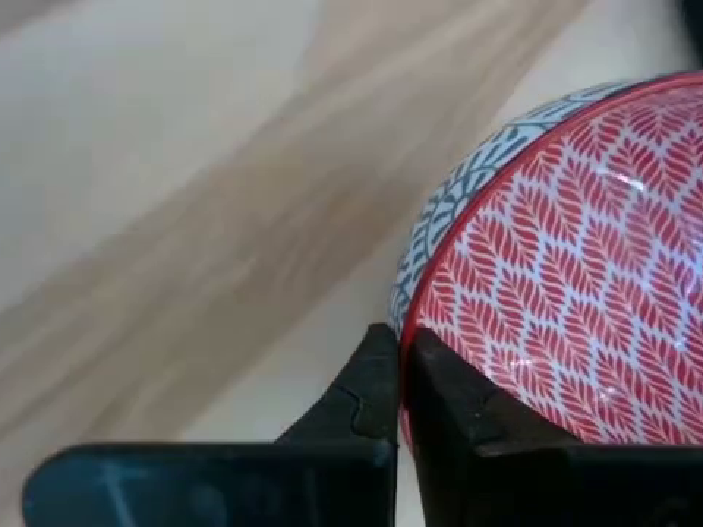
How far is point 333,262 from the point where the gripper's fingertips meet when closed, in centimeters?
3.2

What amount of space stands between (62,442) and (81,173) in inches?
2.17

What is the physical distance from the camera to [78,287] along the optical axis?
0.321 feet

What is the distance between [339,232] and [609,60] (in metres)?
0.150

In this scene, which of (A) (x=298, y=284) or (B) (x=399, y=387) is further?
(A) (x=298, y=284)

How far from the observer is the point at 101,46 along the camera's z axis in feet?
0.330

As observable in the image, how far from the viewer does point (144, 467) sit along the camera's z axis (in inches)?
1.36

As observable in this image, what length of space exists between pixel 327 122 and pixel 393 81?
2.7 cm

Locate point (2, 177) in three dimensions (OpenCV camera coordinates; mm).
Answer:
(-67, -16, 92)

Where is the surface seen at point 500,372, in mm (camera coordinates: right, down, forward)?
(40, 29, 126)

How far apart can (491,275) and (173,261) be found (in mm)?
78

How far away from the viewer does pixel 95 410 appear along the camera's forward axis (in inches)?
3.90

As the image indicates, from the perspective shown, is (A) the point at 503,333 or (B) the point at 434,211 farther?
(A) the point at 503,333

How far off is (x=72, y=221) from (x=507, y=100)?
0.138m

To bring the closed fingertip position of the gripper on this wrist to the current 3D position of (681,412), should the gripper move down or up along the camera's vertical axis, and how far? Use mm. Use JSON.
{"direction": "down", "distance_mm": 21}

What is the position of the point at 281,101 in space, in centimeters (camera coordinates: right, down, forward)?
(-1.8, -4.1, 12.1)

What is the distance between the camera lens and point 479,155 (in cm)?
10.3

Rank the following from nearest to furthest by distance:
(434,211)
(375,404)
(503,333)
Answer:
(375,404) < (434,211) < (503,333)

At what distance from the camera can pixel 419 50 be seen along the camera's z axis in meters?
0.144

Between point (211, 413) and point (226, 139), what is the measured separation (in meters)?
0.065

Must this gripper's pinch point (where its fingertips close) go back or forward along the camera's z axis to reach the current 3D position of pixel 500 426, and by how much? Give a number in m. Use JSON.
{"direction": "back", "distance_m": 0.047}

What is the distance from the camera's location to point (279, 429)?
0.120 meters

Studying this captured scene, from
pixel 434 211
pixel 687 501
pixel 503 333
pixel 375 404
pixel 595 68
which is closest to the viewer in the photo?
pixel 687 501

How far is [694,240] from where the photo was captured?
12.6cm

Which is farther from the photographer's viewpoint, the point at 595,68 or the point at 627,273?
the point at 595,68

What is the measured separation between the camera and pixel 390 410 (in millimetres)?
68

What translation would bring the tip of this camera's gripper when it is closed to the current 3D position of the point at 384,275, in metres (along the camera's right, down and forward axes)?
(-0.002, -0.016, 0.028)
